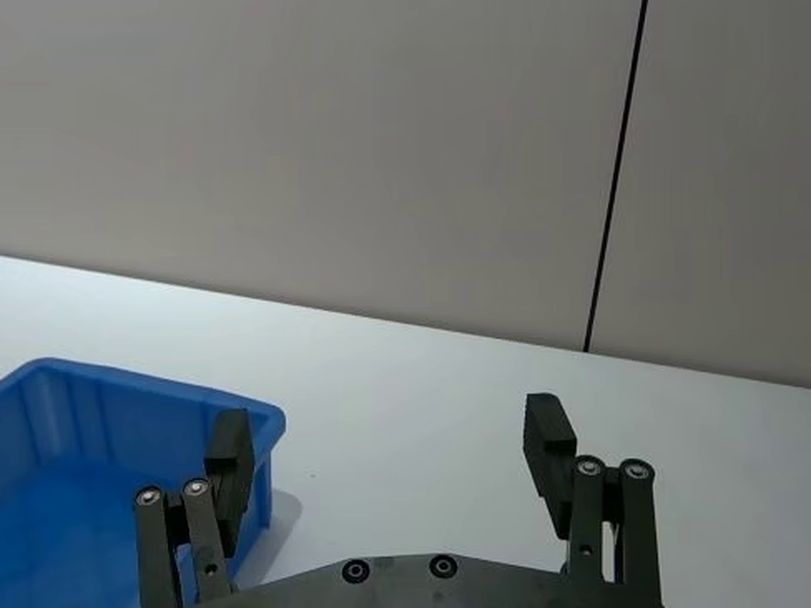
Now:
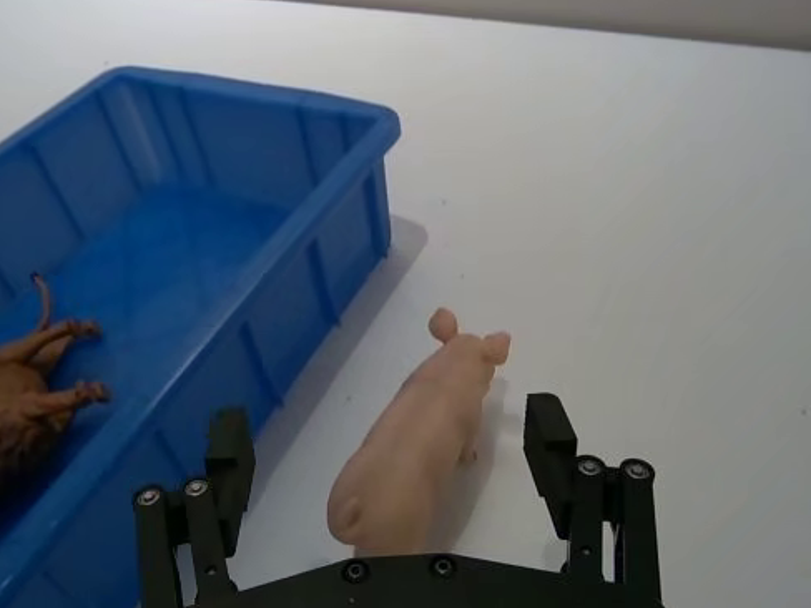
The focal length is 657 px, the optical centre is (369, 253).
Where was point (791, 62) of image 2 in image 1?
[565, 358]
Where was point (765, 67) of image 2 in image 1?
[547, 362]
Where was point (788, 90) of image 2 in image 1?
[564, 381]
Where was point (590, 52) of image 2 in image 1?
[423, 344]
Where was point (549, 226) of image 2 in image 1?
[398, 496]
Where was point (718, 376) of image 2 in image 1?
out of view
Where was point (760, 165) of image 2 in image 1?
hidden
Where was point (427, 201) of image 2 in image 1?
[301, 475]
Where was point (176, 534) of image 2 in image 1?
on the gripper
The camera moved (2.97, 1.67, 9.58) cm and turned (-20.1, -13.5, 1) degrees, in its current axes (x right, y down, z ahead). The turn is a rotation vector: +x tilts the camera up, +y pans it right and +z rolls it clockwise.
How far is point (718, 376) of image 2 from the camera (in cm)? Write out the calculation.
In image 1: out of view, so can't triangulate
Depth: about 25.4 cm
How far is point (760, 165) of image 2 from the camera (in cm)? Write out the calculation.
In image 1: hidden, so can't triangulate
Depth: about 34.1 cm
